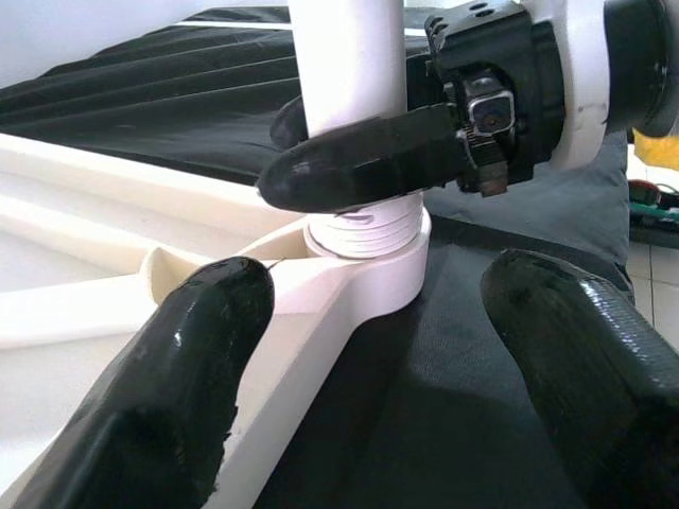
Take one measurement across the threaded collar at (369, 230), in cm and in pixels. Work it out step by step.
True size ≈ 5.3 cm
Edges: (310, 243), (422, 220)
Size in the image = √((422 - 310)² + (243 - 220)²) = 114 px
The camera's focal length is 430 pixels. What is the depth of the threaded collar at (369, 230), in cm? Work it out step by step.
Distance from the camera = focal length × true size / size in the image = 430 × 5.3 / 114 = 20.0 cm
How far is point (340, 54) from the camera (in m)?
0.13
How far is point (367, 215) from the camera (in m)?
0.18
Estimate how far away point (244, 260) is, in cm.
9.5
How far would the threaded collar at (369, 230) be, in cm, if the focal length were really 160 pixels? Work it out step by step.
Distance from the camera = focal length × true size / size in the image = 160 × 5.3 / 114 = 7.4 cm
